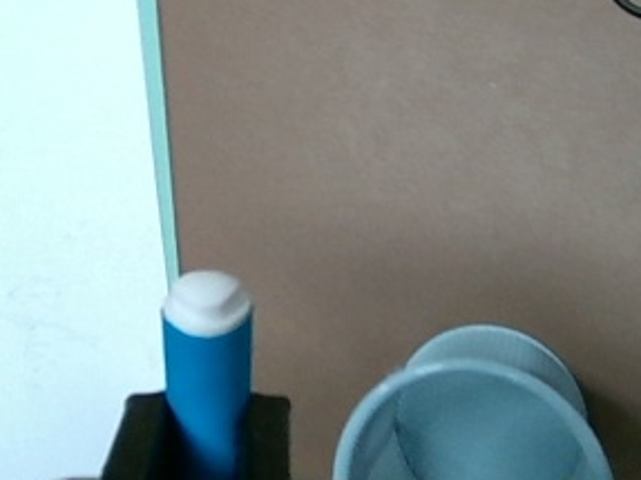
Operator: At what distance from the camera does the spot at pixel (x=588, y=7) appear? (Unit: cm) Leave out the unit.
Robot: 37.2
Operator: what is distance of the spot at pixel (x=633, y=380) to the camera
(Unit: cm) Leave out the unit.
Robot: 37.1
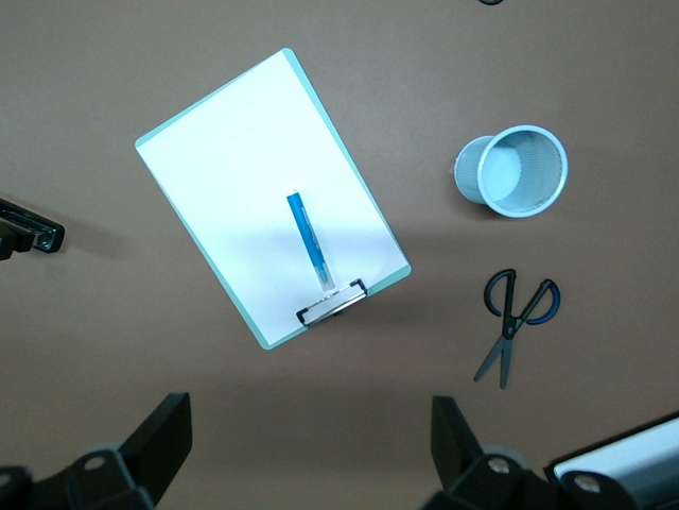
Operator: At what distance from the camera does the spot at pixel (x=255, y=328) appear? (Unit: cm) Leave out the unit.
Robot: 54.0
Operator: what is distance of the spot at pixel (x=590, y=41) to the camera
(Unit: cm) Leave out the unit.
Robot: 47.0
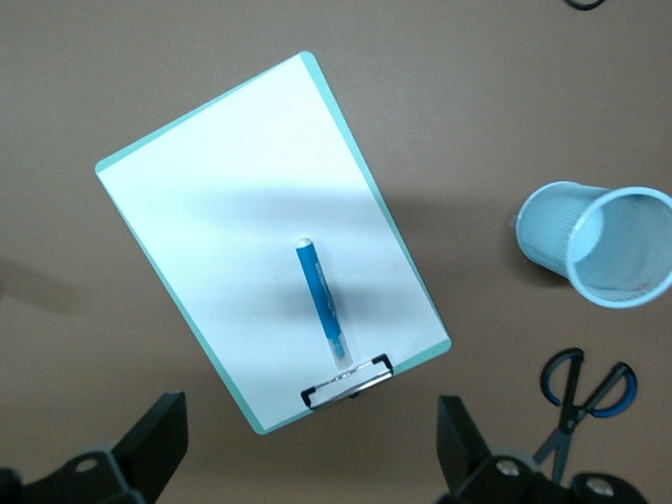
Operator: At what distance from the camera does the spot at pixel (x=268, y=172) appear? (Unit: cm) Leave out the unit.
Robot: 38.8
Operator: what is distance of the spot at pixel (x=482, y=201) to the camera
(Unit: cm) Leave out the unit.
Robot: 39.2
